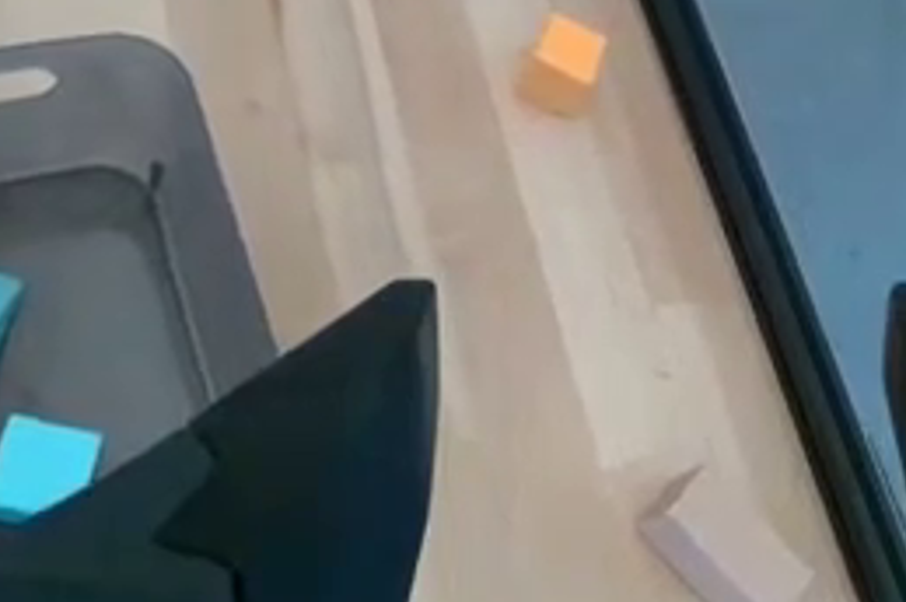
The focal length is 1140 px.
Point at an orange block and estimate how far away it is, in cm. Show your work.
Position in the image: (561, 68)
Endpoints: (544, 106), (583, 28)
Apparent size = √((583 − 544)² + (106 − 28)²) = 87 px
Actual size ≈ 4.2 cm
Distance from the camera = focal length × actual size ÷ apparent size = 1140 × 4.2 ÷ 87 = 55.0 cm
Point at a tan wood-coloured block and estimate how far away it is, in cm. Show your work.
Position in the image: (708, 533)
Endpoints: (692, 587), (761, 518)
Apparent size = √((761 − 692)² + (587 − 518)²) = 98 px
Actual size ≈ 4.0 cm
Distance from the camera = focal length × actual size ÷ apparent size = 1140 × 4.0 ÷ 98 = 46.5 cm
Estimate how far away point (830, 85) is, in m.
1.851
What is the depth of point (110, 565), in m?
0.059
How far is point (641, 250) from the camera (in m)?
0.533
